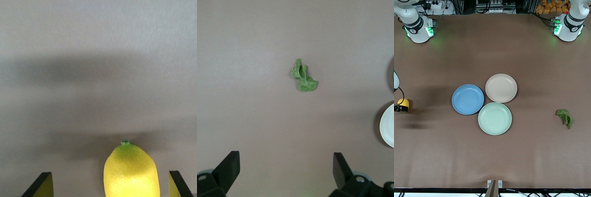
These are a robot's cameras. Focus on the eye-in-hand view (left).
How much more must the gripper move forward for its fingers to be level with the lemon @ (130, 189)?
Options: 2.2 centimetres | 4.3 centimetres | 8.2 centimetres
2.2 centimetres
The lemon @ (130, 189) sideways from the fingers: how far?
Right by 1.7 centimetres
